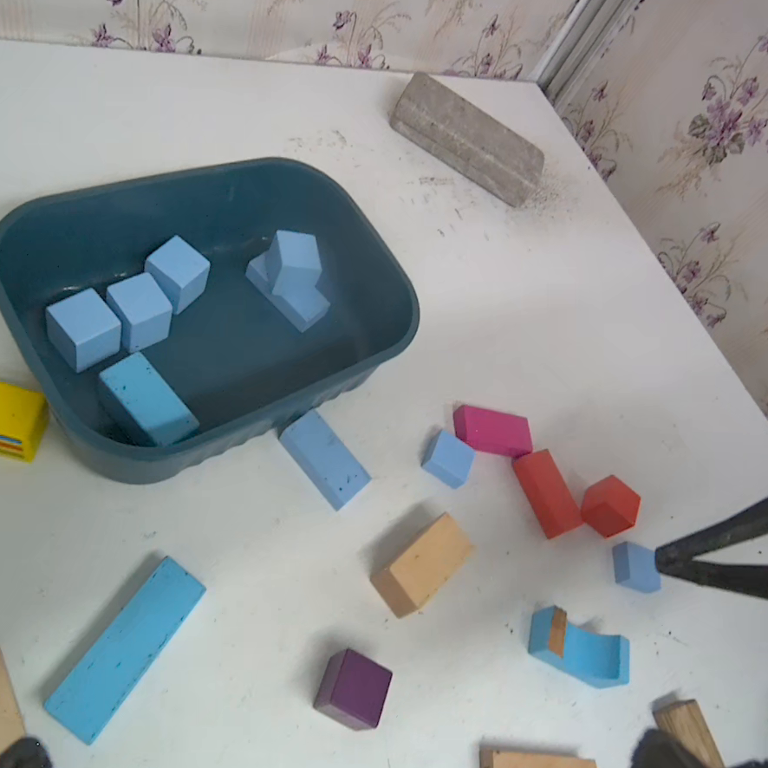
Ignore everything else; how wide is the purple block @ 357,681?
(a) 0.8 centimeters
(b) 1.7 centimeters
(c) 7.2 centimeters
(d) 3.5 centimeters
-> (d) 3.5 centimeters
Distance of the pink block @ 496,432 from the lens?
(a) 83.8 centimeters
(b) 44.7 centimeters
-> (b) 44.7 centimeters
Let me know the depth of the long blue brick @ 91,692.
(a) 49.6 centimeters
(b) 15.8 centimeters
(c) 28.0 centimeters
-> (c) 28.0 centimeters
